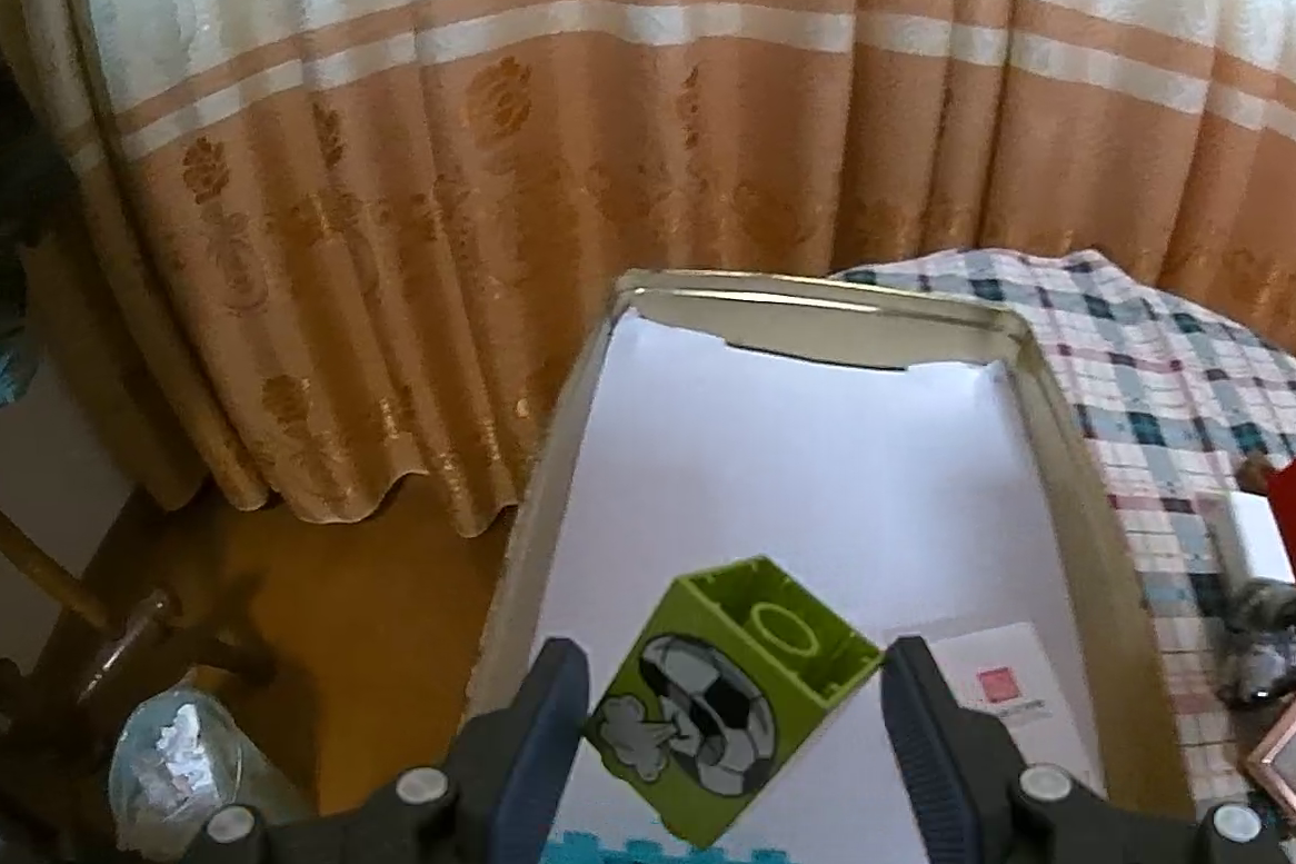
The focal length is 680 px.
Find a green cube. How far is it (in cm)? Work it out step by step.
Pixel: (741, 662)
Endpoints: (646, 623), (792, 757)
Size in pixels = √((792 - 646)² + (757 - 623)²) = 198 px
True size ≈ 3.0 cm
Distance from the camera = focal length × true size / size in pixels = 680 × 3.0 / 198 = 10.3 cm
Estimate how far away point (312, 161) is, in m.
0.601
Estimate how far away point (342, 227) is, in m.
0.600
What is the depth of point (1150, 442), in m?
0.314
